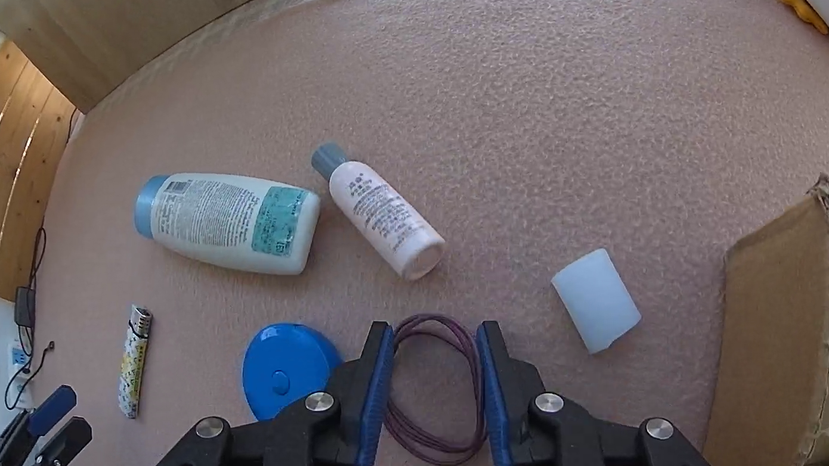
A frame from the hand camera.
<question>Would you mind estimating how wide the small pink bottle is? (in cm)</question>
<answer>2.1 centimetres.</answer>
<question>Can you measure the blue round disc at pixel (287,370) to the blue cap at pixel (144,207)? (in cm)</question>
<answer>14.5 centimetres.</answer>
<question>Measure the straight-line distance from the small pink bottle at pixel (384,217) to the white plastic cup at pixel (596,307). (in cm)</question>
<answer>7.9 centimetres.</answer>
